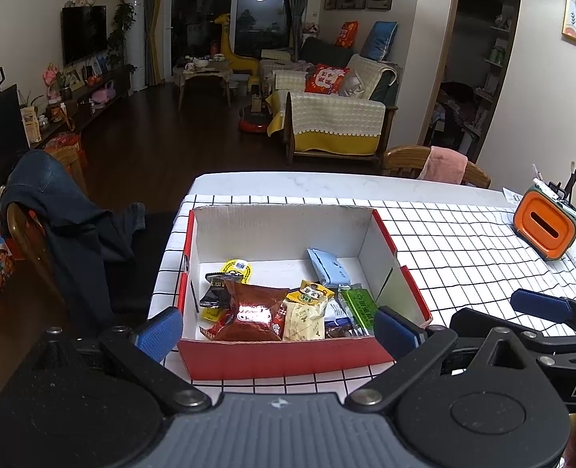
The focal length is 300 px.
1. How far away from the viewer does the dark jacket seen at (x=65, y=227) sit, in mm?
approx. 629 mm
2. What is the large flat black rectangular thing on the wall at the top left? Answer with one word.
Television
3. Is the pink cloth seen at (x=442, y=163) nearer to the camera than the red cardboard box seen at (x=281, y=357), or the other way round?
the red cardboard box
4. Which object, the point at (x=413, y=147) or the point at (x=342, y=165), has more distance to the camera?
the point at (x=342, y=165)
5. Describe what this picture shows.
A gripper with blue pads is held over a dining table with an open red and white box of packaged items on it, and a living area is visible in the background.
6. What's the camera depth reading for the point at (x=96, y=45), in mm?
approx. 2631 mm
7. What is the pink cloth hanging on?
The pink cloth is hanging over the back of a wooden chair.
